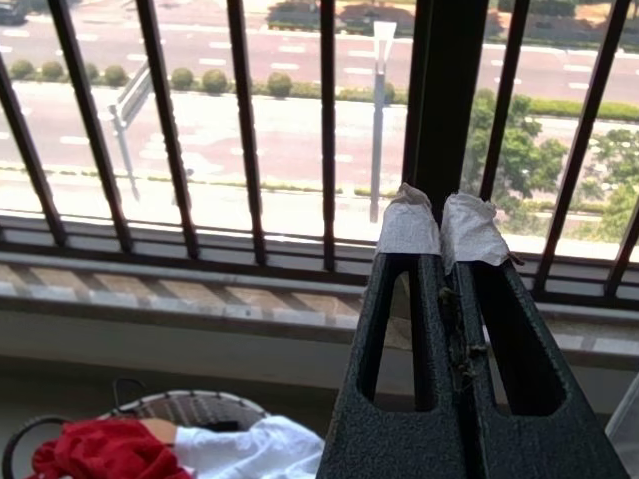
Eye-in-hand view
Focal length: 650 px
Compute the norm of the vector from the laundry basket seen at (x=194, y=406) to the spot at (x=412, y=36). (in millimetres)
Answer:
637
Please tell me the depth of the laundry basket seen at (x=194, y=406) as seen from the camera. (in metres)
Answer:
1.009
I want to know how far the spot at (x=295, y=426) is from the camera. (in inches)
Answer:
36.8
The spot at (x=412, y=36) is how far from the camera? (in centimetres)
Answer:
92.5
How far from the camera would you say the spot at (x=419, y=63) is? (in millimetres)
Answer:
934
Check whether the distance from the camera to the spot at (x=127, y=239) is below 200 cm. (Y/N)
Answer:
Y.
